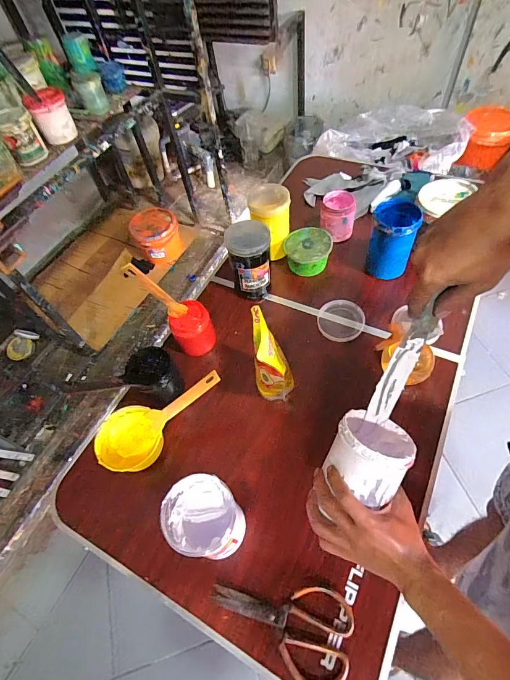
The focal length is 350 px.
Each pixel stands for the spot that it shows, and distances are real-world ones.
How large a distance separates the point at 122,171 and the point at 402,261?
5.180 feet

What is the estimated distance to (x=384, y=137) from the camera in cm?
157.0

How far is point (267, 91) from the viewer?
208.3cm

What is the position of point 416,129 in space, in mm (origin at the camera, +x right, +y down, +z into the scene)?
(697, -910, 1520)

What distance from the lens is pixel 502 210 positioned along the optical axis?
11.23 inches

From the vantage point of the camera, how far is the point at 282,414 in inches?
27.32

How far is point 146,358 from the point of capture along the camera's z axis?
684mm

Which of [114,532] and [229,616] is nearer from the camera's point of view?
[229,616]

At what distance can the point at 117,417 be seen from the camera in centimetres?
64.0

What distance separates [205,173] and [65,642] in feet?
6.939

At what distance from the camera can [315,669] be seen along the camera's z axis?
471 mm

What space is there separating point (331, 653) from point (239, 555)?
171mm

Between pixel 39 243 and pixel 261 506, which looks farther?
pixel 39 243

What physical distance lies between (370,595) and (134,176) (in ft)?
6.539

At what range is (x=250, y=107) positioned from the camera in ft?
7.179

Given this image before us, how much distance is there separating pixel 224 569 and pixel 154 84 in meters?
1.587

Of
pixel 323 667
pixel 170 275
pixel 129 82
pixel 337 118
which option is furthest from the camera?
pixel 337 118

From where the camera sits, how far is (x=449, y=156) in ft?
4.462

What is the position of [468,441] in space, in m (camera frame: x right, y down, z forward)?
(0.787, 0.373, 1.295)

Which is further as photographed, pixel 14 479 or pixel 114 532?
pixel 14 479

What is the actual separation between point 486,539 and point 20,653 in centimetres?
136.0

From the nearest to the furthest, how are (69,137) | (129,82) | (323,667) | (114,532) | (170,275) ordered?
(323,667) → (114,532) → (69,137) → (129,82) → (170,275)

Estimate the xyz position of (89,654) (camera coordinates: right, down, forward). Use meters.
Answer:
(-0.499, 0.950, 1.064)
